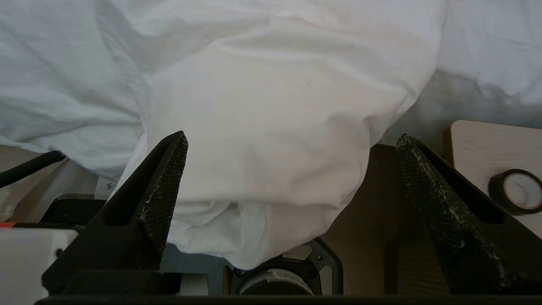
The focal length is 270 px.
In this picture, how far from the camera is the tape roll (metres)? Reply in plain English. Approximately 0.35m.
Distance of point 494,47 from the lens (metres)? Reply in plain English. The depth is 0.38m.
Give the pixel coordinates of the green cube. I can't find the green cube in this picture.
